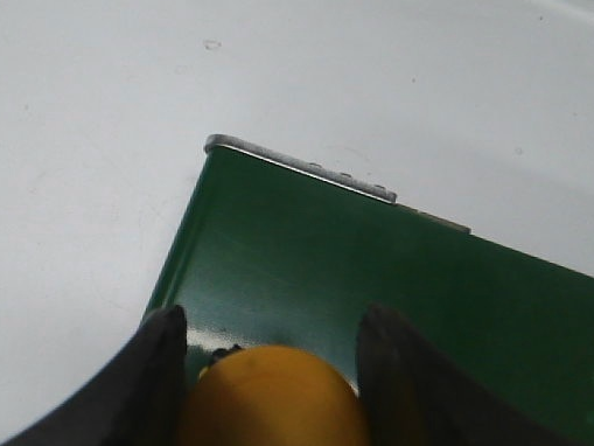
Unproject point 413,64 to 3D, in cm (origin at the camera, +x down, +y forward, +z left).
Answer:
(-9.1, 33.2, -6.7)

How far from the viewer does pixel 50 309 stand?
27.1 cm

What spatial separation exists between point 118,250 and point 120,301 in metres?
0.026

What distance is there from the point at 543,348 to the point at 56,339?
0.213 m

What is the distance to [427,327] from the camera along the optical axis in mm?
223

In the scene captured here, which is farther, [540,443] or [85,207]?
[85,207]

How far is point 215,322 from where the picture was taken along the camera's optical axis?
213 mm

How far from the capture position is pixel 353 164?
0.310 meters

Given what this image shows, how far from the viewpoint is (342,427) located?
10.7 centimetres

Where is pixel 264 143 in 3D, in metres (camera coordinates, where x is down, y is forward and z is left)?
(-0.043, 0.307, 0.018)

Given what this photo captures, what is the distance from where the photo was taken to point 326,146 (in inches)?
12.24

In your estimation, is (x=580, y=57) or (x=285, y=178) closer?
(x=285, y=178)

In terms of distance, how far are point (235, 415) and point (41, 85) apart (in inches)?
9.97

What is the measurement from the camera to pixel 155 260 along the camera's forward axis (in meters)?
0.283

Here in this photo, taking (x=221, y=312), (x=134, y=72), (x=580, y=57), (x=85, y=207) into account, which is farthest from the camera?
(x=580, y=57)

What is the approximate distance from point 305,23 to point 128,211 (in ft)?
0.485

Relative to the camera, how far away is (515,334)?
8.92 inches

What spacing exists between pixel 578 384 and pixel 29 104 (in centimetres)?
28.4

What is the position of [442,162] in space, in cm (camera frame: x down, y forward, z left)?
(-3.3, 31.7, -7.9)

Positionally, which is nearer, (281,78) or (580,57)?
(281,78)

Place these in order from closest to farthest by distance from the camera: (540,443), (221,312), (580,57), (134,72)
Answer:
(540,443)
(221,312)
(134,72)
(580,57)

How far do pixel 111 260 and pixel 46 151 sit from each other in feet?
0.221

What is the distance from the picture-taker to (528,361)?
8.84 inches
